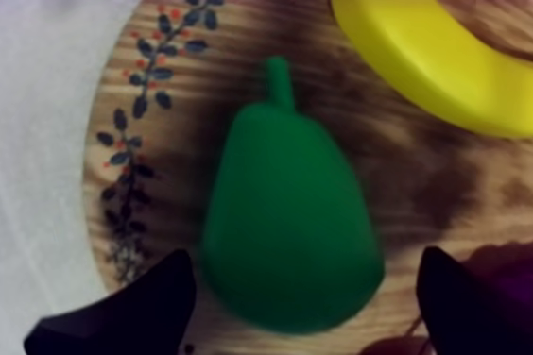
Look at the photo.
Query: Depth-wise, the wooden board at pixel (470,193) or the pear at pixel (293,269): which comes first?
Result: pear
